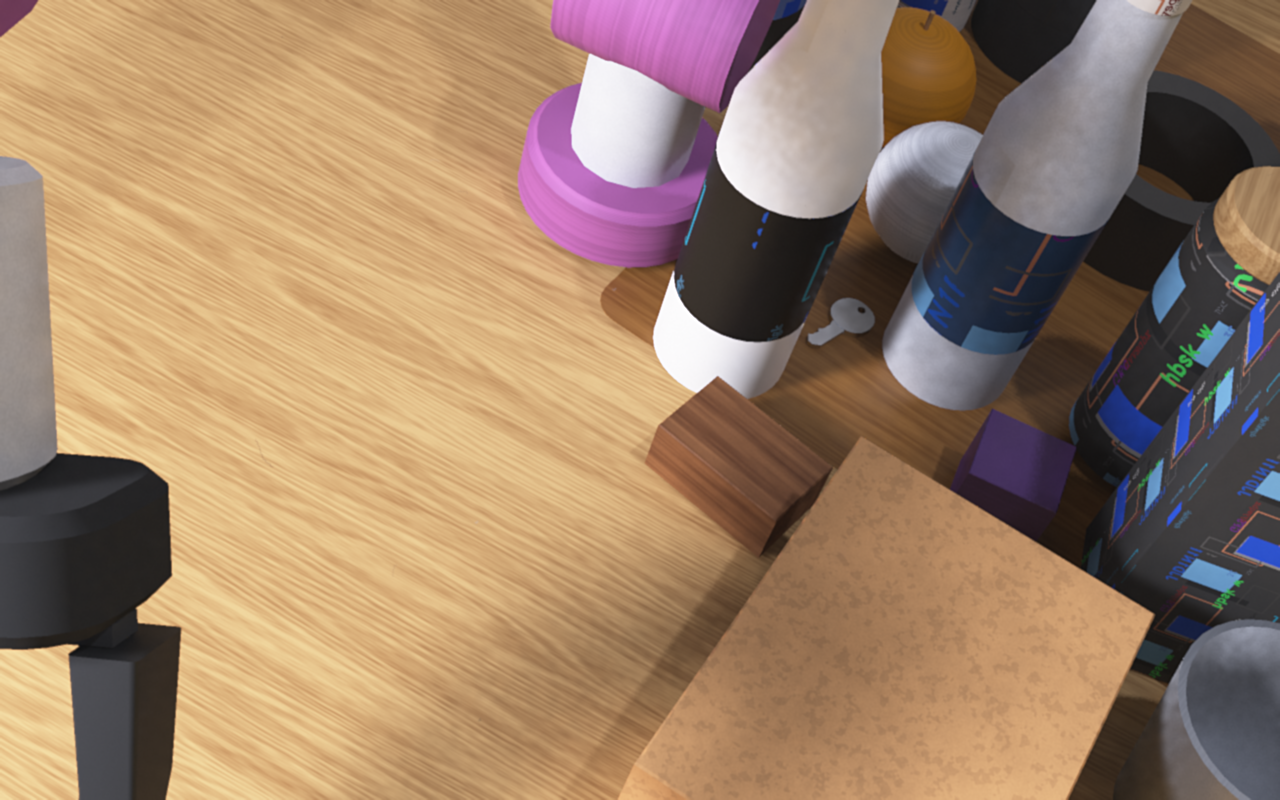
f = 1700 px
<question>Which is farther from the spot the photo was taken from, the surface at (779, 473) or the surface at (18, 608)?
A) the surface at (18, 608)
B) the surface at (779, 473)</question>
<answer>B</answer>
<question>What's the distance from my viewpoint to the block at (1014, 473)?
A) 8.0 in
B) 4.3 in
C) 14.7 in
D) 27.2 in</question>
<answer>D</answer>
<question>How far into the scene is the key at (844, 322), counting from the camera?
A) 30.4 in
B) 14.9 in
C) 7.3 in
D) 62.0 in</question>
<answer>A</answer>
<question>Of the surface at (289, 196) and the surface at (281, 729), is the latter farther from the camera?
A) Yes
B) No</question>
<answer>B</answer>
